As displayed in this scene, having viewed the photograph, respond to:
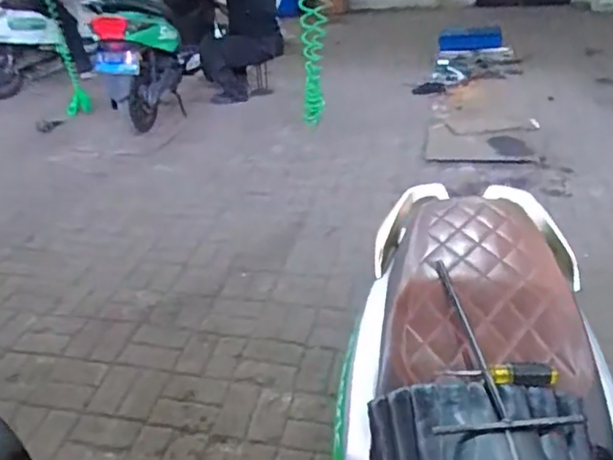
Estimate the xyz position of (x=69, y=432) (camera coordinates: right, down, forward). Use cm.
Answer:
(-71.0, 60.7, 169.2)

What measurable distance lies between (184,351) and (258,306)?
379 mm

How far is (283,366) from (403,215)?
36.16 inches

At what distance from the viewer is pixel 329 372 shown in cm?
190.8

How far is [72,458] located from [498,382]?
1337 millimetres

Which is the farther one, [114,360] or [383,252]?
[114,360]

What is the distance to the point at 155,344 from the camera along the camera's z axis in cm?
197.7

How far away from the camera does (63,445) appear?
1.66 meters

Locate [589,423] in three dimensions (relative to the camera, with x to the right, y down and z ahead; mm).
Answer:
(385, 264, 782)

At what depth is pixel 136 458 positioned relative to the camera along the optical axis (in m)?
1.61

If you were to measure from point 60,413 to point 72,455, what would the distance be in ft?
0.59

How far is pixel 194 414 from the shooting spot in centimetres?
172.0

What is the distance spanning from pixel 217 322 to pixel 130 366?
0.36 metres

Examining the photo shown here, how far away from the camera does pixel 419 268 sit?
3.215 feet

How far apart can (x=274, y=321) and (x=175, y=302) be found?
0.42 meters

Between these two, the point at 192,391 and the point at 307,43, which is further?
the point at 307,43

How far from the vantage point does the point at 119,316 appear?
2123 millimetres

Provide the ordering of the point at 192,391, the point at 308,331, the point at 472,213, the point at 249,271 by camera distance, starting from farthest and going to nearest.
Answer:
the point at 249,271 > the point at 308,331 > the point at 192,391 > the point at 472,213

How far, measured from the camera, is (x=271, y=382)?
1877mm

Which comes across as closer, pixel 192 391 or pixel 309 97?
pixel 192 391

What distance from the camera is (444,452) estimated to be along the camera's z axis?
2.314ft

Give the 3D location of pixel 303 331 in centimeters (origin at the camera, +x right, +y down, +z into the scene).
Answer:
(-0.9, 36.1, 201.9)

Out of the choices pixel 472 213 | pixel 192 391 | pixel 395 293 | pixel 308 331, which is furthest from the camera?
pixel 308 331
